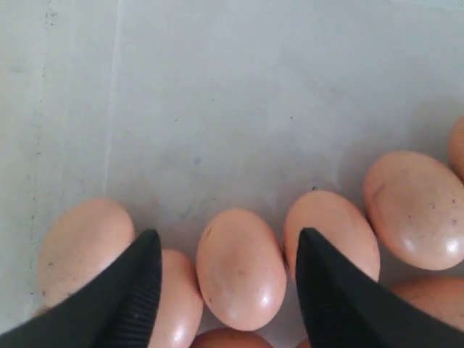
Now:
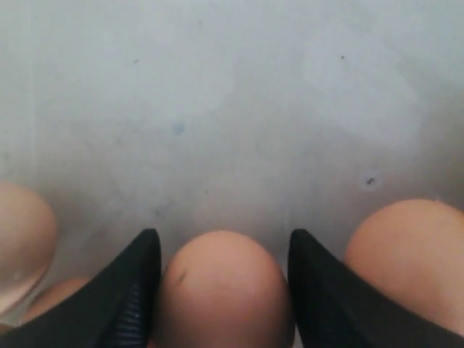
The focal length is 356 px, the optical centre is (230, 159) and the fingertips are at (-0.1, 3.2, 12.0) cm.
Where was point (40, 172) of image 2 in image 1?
[107, 191]
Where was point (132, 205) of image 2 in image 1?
[166, 212]
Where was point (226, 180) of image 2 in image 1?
[227, 190]
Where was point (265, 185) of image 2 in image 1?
[251, 192]
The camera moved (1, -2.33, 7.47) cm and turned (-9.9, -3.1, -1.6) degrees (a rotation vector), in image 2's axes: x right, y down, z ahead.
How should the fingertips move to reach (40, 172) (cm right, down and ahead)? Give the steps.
Same point in image 1: (107, 191)
Lens distortion: small
With the camera's turn undone = (107, 191) rotated by (9.9, 3.1, 1.6) degrees = (128, 126)
Parallax in x = 128 - 40 = 88 px
Pixels from centre = 128 - 230 = -102 px
Depth = (focal length * move right - pixels from centre * move ahead) / parallax = (356 * 1 - (-102) * 7.47) / 88 = (356 - (-761.94)) / 88 = 1117.94 / 88 = 12.7 cm
Right of the camera = (x - centre x) * depth / focal length = (40 - 230) * 12.7 / 356 = -6.8 cm
Down from the camera = (y - centre y) * depth / focal length = (172 - 159) * 12.7 / 356 = 0.5 cm
From the fingertips = (right, down, depth) - fingertips = (-6.8, 0.5, 12.7) - (-0.1, 3.2, 12.0) = (-6.7, -2.7, 0.7) cm
Between the fingers? no
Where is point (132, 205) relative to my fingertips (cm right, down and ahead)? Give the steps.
Same point in image 1: (166, 212)
Lens distortion: small
With the camera's turn undone = (166, 212) rotated by (9.9, 3.1, 1.6) degrees = (186, 148)
Parallax in y = 148 - 205 = -57 px
Pixels from centre = 148 - 159 = -11 px
Depth = (focal length * move down - pixels from centre * move ahead) / parallax = (356 * (-2.33) - (-11) * 7.47) / (-57) = (-829.48 - (-82.17)) / (-57) = -747.31 / (-57) = 13.1 cm
Right of the camera = (x - centre x) * depth / focal length = (132 - 230) * 13.1 / 356 = -3.6 cm
Down from the camera = (y - centre y) * depth / focal length = (205 - 159) * 13.1 / 356 = 1.7 cm
From the fingertips = (right, down, depth) - fingertips = (-3.6, 1.7, 13.1) - (-0.1, 3.2, 12.0) = (-3.5, -1.5, 1.1) cm
Between the fingers? no
